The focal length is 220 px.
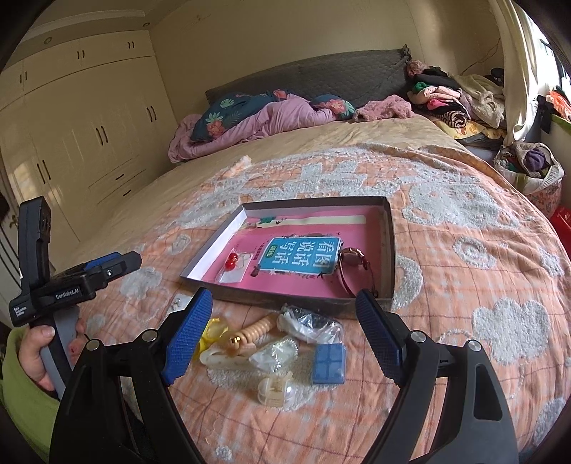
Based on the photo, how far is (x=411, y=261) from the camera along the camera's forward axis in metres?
0.265

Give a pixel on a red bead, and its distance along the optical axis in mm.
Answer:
(233, 262), 340 mm

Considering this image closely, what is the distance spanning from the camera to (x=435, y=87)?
3.242ft

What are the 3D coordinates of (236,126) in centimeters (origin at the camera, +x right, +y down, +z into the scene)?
(-34.3, -78.4, 143.2)

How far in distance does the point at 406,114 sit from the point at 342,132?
0.522m

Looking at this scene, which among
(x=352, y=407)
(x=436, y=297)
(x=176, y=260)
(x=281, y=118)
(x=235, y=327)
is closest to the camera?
(x=352, y=407)

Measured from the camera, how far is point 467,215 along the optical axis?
0.303m

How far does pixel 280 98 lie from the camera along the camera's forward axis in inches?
61.98

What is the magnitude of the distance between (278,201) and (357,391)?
362mm

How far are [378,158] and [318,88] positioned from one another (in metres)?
1.499

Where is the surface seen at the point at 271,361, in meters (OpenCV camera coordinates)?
(-0.011, 0.115, 0.176)

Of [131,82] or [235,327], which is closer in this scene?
[235,327]

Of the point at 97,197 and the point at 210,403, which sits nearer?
the point at 210,403

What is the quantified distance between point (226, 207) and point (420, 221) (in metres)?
0.452

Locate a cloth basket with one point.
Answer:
(532, 168)

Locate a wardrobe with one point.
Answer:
[89, 125]

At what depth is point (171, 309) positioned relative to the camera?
29.2cm

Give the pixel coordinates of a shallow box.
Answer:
(387, 250)

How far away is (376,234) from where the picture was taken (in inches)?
13.27

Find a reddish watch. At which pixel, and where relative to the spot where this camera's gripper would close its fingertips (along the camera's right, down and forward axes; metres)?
[355,262], offset (0.096, 0.002, 0.156)

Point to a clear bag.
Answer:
(311, 323)

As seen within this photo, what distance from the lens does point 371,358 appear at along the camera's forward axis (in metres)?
0.188

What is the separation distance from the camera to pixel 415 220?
1.093 feet
